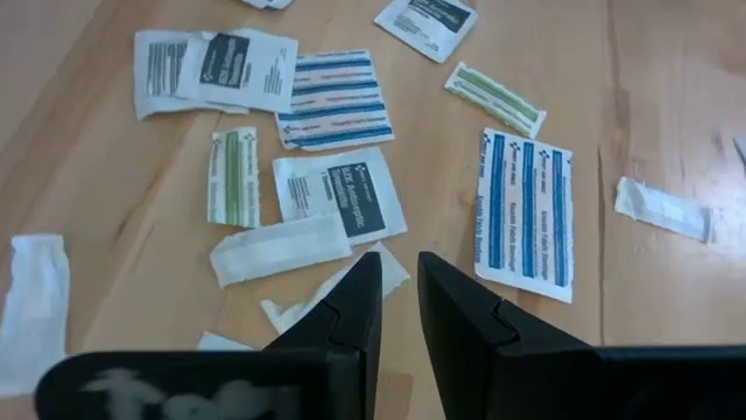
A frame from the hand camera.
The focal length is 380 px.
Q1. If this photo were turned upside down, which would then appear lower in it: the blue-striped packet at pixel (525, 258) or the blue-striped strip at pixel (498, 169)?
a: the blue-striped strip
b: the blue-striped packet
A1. a

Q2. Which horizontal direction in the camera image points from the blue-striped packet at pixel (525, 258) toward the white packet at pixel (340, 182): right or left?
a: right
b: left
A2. b

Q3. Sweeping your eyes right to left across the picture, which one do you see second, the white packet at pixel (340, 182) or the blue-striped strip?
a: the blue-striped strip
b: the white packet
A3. b

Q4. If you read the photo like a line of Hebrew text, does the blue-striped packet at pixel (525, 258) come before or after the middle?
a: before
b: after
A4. a

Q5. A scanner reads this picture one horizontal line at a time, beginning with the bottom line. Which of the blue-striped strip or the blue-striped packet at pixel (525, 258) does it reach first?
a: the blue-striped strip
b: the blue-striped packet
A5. b

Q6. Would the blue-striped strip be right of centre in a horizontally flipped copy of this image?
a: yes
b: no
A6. b

